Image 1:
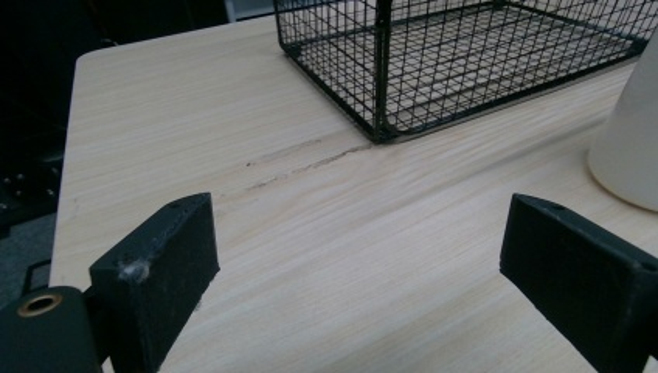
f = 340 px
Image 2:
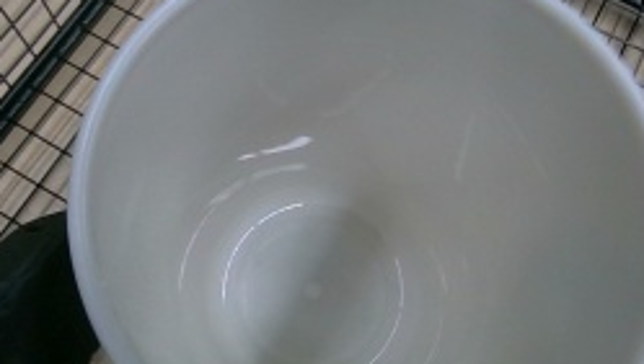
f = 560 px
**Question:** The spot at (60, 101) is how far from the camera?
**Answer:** approximately 183 millimetres

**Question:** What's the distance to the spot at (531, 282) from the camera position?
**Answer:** approximately 91 millimetres

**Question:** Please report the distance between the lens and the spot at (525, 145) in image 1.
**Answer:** approximately 233 millimetres

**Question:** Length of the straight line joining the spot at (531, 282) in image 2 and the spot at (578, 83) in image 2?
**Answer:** approximately 32 millimetres

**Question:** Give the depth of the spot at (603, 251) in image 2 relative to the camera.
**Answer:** approximately 78 millimetres

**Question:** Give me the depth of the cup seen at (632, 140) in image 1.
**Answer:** approximately 174 millimetres

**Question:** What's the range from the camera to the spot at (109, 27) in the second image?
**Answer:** approximately 193 millimetres

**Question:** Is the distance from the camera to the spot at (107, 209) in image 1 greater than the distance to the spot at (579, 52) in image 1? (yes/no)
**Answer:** no

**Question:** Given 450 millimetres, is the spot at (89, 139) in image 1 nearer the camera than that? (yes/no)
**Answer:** yes

